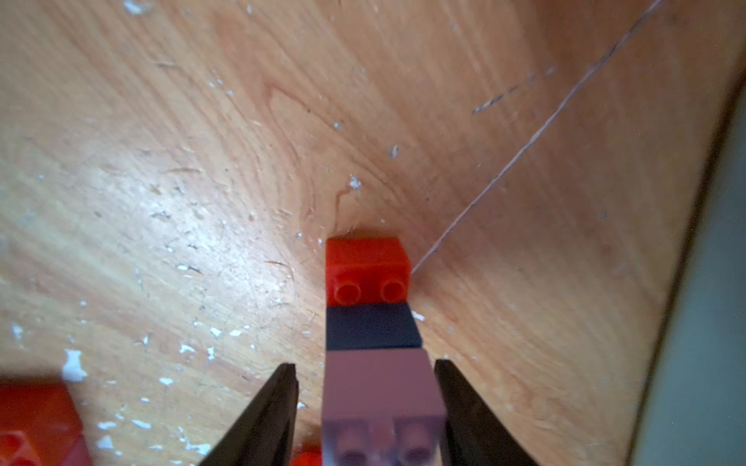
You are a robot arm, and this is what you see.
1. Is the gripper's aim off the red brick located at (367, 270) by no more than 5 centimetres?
Yes
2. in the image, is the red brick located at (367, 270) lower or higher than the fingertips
Higher
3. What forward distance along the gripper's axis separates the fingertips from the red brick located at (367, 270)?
11 millimetres
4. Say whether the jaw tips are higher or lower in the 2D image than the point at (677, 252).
Lower
